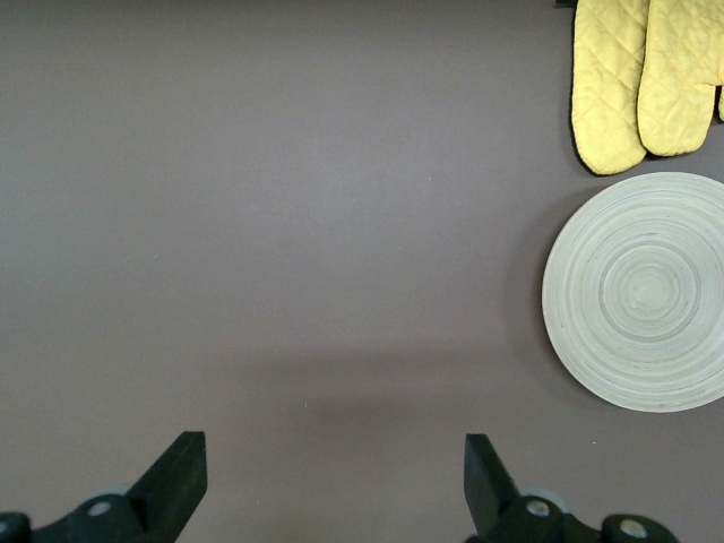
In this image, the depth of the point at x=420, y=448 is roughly 23.0 inches.
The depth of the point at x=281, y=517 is 23.4 inches.
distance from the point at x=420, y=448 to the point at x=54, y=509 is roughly 20.0 inches
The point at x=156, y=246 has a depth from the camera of 22.7 inches.
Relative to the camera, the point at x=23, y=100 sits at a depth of 22.4 inches.
